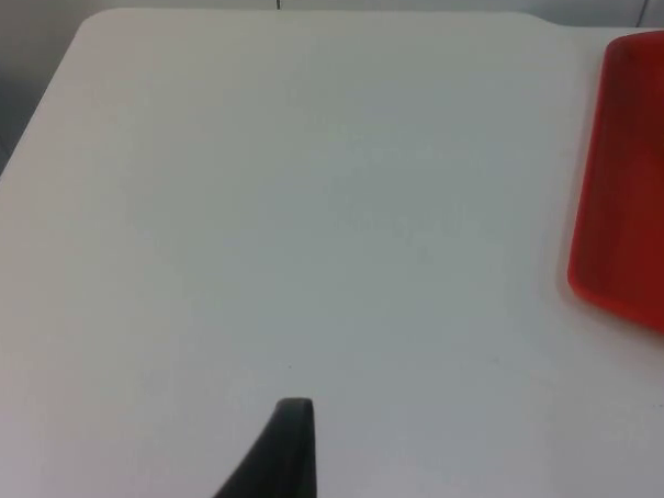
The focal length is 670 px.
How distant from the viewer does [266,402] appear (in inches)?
16.93

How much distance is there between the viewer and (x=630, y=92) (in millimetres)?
640

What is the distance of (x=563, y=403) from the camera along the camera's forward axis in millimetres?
427

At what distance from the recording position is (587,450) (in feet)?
1.332

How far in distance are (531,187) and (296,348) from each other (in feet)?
0.800

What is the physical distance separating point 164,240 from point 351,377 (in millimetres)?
188

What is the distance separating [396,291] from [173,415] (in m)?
0.176

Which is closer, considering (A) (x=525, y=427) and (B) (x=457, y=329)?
(A) (x=525, y=427)

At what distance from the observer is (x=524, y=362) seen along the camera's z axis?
44.7 centimetres

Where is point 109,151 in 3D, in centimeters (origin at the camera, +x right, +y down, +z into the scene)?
(-19.4, -8.5, 59.2)

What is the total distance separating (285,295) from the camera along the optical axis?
19.13 inches

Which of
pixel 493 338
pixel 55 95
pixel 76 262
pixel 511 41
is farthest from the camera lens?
pixel 511 41

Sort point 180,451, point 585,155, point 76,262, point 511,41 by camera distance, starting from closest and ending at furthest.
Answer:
point 180,451 < point 76,262 < point 585,155 < point 511,41

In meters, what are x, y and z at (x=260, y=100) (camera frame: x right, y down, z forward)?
(-0.067, -0.140, 0.639)

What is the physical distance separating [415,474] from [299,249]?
192mm

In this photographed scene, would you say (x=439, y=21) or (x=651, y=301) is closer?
(x=651, y=301)

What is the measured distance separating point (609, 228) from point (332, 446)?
0.278 meters

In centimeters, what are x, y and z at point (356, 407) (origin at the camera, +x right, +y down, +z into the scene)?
(1.5, 10.1, 42.7)

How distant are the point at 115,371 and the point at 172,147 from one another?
226 mm

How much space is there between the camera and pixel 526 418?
1.379 feet

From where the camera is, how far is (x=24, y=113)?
2.875 feet

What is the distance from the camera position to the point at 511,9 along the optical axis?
2.416 ft

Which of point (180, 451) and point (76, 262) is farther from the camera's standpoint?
point (76, 262)
